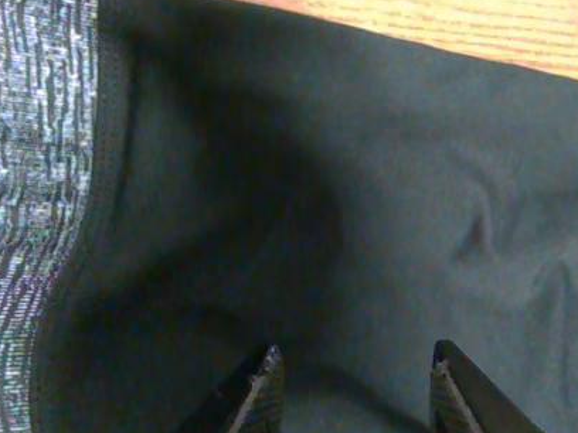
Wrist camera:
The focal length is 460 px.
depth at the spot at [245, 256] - 15.3 centimeters.
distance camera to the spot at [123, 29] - 15.6 centimeters.
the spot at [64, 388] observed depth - 13.7 centimeters.
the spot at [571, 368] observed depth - 16.1 centimeters.
